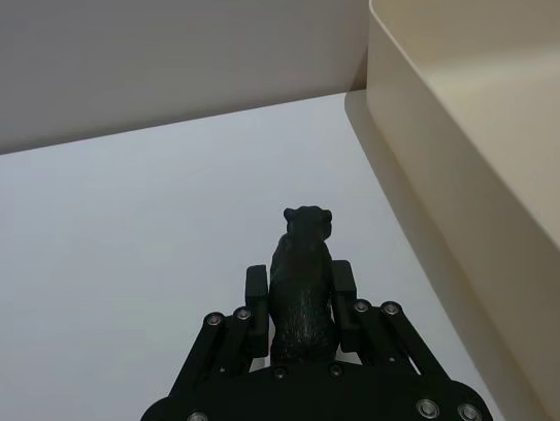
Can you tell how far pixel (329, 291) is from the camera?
Around 16.1 cm.
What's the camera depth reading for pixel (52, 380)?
Approximately 17.6 cm.
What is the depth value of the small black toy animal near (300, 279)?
I'd say 15.8 cm.
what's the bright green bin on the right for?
the bin on the right is actually cream, not bright green, and what it's for isn't clear.
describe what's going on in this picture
a robot gripper is holding a dark animal figurine over a plain white surface. a cream-coloured container sits off to the right, and there's a grey wall or backdrop behind.
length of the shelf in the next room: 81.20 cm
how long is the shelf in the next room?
the shelf in the next room is 81.20 cm long.
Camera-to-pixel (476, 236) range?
Depth: 16.7 cm.
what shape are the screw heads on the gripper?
round
